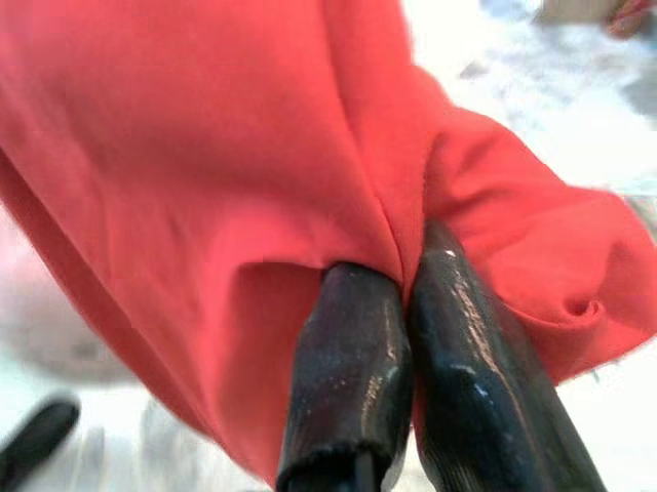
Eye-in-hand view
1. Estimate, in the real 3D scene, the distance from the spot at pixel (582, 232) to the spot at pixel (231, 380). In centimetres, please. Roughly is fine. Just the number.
9
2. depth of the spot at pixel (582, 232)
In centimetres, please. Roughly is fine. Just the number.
8
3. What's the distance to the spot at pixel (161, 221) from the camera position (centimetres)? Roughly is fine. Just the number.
12
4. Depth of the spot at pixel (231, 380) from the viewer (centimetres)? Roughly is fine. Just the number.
11
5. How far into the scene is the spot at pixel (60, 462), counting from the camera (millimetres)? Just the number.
642
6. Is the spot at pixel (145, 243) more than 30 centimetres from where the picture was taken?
nope
